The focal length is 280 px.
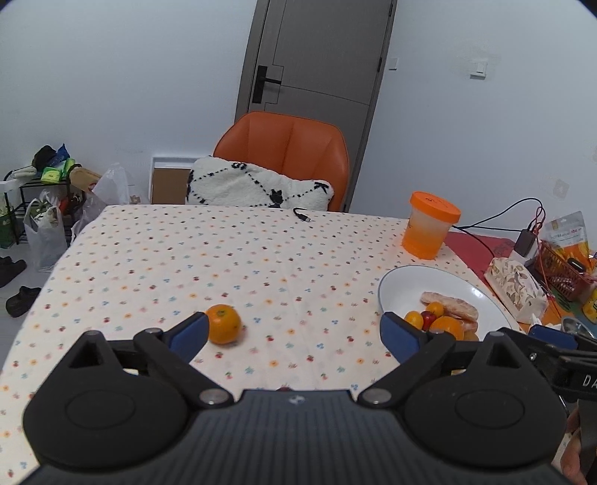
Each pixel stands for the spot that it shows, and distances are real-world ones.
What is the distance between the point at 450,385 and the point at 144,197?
1.668m

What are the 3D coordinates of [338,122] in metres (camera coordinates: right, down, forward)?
(0.268, -0.822, 1.648)

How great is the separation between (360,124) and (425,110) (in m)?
0.569

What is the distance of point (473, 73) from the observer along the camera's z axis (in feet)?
2.759

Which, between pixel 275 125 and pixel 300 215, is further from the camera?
pixel 275 125

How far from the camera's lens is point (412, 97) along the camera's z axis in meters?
1.275

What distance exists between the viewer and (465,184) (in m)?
1.003

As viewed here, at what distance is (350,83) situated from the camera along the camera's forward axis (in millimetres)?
1519

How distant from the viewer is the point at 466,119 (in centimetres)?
94.8

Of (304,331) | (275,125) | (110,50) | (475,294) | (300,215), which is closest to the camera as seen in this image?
(304,331)

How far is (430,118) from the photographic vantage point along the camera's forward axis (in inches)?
46.04

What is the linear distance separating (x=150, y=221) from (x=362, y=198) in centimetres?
159.3

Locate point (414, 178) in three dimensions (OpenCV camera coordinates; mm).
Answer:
(613, -370, 1321)

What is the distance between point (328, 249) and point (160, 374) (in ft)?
1.285

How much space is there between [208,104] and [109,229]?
1.325m

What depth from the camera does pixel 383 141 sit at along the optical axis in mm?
1580

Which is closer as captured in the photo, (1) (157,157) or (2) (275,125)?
(2) (275,125)

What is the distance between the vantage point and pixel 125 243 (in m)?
0.358

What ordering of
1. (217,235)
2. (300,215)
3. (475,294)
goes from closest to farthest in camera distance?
(475,294) → (217,235) → (300,215)

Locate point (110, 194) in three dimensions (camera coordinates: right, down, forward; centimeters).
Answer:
(-102.7, -30.2, 126.5)

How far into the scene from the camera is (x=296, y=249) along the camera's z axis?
435mm

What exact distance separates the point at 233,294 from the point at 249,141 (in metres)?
0.745

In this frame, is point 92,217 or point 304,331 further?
point 92,217
